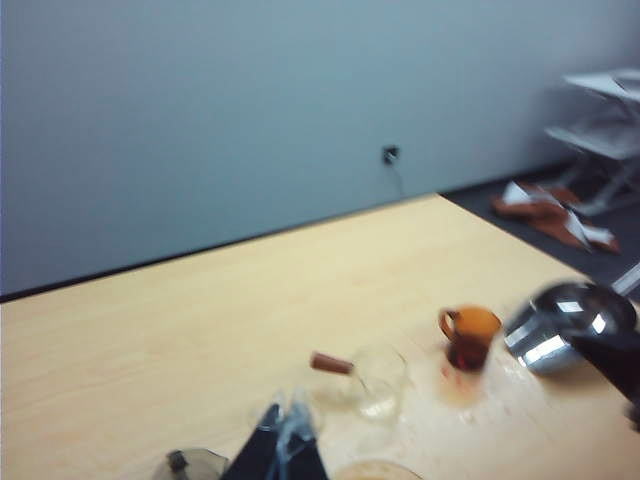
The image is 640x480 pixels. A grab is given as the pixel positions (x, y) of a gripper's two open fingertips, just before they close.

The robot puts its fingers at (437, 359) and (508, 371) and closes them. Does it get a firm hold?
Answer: No

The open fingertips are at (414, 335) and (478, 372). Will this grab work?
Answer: No

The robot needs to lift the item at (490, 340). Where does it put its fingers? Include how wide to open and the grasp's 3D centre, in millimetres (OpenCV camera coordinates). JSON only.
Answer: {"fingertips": [[431, 332], [505, 346]], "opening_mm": 87, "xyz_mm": [172, 121, 560]}

